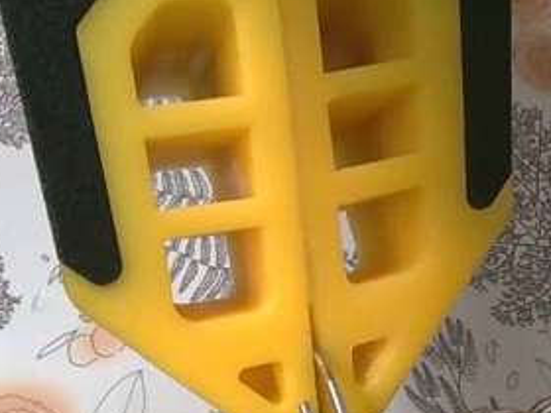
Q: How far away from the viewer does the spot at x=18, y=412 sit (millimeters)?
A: 222mm.
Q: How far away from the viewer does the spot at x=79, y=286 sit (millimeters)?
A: 79mm.
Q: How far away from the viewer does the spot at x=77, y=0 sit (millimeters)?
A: 72mm.
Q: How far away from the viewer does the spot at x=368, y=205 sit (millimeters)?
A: 95mm.
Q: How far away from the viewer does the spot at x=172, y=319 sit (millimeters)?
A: 82mm.
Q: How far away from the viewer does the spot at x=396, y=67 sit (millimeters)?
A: 81mm.
